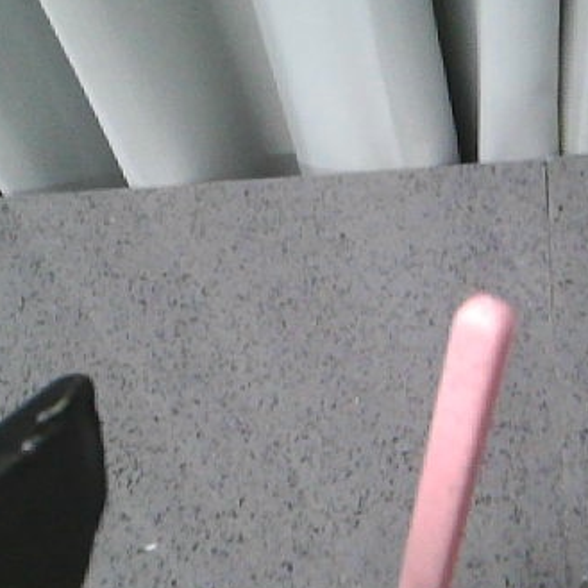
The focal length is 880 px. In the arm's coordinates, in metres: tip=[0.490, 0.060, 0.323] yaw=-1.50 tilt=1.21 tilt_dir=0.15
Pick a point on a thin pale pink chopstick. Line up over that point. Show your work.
Thin pale pink chopstick: at (479, 327)
Going straight down, the gripper lands at: (424, 464)
Error right in the picture ~ 0.011 m
Error up in the picture ~ 0.006 m
Picture right, in the arm's axes = (cos(yaw), sin(yaw)) = (cos(-1.50), sin(-1.50)) = (0.071, -0.997)
Picture up, in the arm's axes = (-sin(yaw), cos(yaw)) = (0.997, 0.071)
Move = error right * picture right + error up * picture up = 0.011 * (0.071, -0.997) + 0.006 * (0.997, 0.071) = (0.007, -0.011) m
Goal = tip + move = (0.490, 0.060) + (0.007, -0.011) = (0.497, 0.049) m
Length of the move = sqrt(0.007**2 + (-0.011)**2) = 0.013 m
Already lined up (within 0.02 m)? 0.013 < 0.02, so yes
